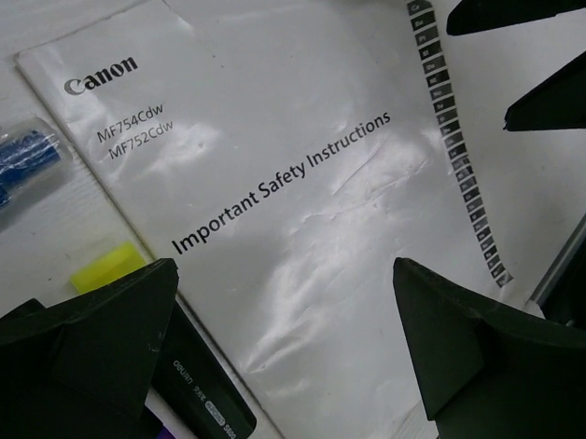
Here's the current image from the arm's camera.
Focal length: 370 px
In terms of distance to the camera, between pixel (x=94, y=304) and pixel (x=551, y=192) the larger belongs to pixel (x=551, y=192).
Of the two, pixel (x=94, y=301) and pixel (x=530, y=329), the farther is pixel (x=94, y=301).
In this image, the depth of pixel (x=459, y=311) is roughly 9 centimetres.
The estimated depth of pixel (x=234, y=174) from the camera is 18 centimetres.
Looking through the camera, pixel (x=399, y=348) is about 22 centimetres away.
